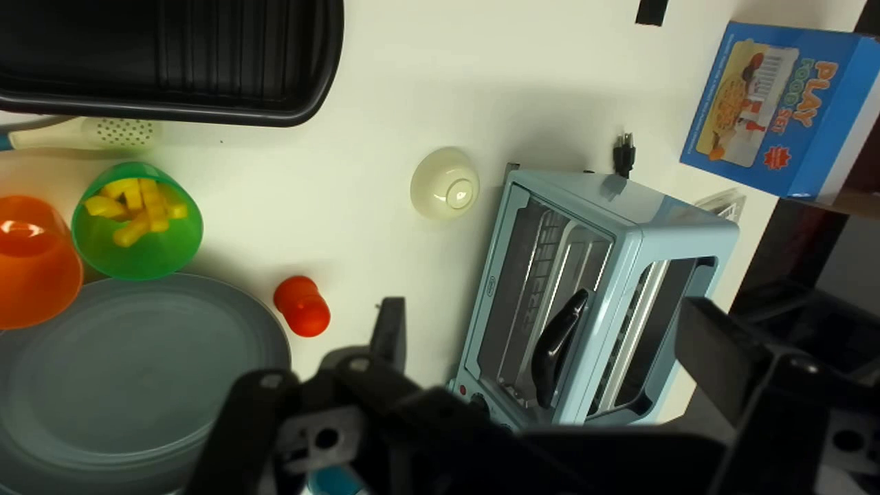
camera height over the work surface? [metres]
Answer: 0.448 m
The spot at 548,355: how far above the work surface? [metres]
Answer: 0.184 m
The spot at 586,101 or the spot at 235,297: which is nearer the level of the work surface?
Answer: the spot at 586,101
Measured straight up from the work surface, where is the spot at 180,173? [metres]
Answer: 0.000 m
